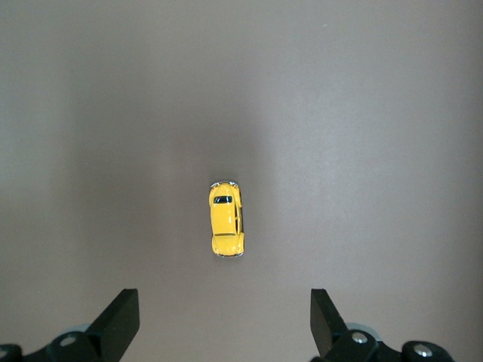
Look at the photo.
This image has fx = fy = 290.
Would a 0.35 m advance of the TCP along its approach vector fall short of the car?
nope
